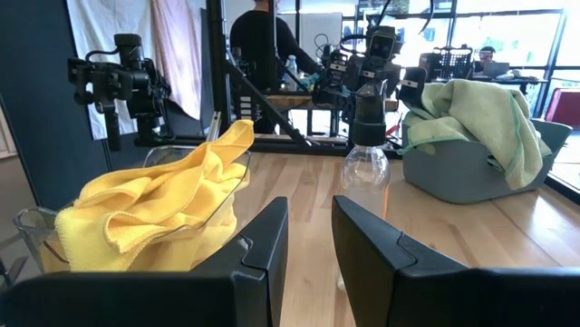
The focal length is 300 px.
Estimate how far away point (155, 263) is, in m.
0.275
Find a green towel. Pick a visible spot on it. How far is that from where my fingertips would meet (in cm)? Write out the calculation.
Where the fingertips would meet: pixel (316, 213), depth ≈ 10.9 cm
Green towel: pixel (476, 112), depth ≈ 47.1 cm
Ahead = object depth - fingertip depth = 47.1 - 10.9 = 36.2 cm
Right of the fingertips ≈ 29.3 cm
Down from the fingertips ≈ -10.0 cm
Total distance = √(ahead² + right² + down²) = √(36.2² + 29.3² + (-10.0)²) = 47.6 cm
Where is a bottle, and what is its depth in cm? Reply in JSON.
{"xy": [365, 180], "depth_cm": 27.3}
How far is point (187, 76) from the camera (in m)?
3.495
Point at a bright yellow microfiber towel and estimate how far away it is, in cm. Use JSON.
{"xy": [136, 226], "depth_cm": 23.5}
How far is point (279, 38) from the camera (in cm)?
204.5
